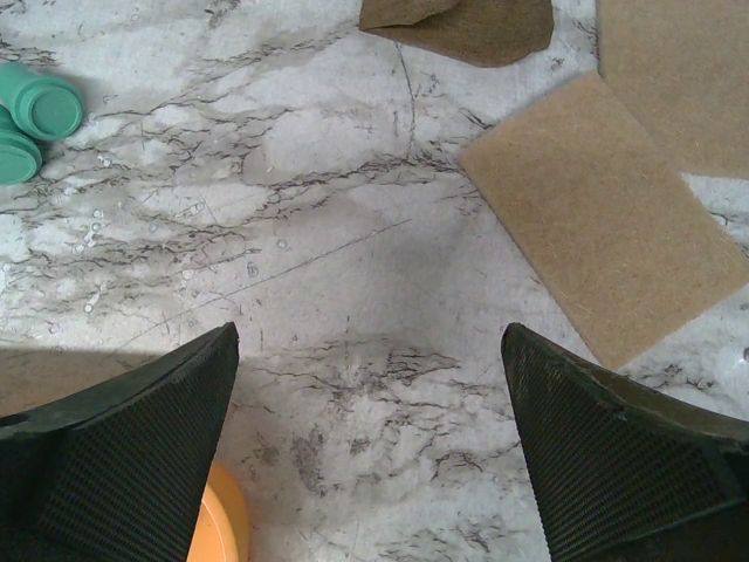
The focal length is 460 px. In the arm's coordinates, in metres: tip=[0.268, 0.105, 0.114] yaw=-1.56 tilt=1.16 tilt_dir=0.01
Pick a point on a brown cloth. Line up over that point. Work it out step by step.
Brown cloth: pixel (606, 223)
Where the gripper would land: (366, 369)
Error right in the image ≈ 0.134 m
Error up in the image ≈ 0.081 m
Image right, in the arm's axes = (cos(yaw), sin(yaw)) = (cos(-1.56), sin(-1.56)) = (0.011, -1.000)
Image up, in the arm's axes = (-sin(yaw), cos(yaw)) = (1.000, 0.011)
Move = error right · image right + error up · image up = 0.134 · (0.011, -1.000) + 0.081 · (1.000, 0.011) = (0.082, -0.133) m
New position = tip + move = (0.268, 0.105) + (0.082, -0.133) = (0.350, -0.028) m
Length of the move = √(0.082² + (-0.133)²) = 0.156 m
Lined up already (within 0.02 m)? 0.156 ≥ 0.02, so no
